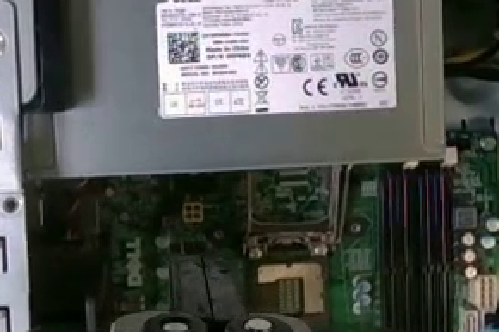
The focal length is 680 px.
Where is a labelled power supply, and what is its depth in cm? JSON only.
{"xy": [257, 49], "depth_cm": 22.3}
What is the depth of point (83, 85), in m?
0.22
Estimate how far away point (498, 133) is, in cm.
37.0
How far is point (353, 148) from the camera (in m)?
0.23
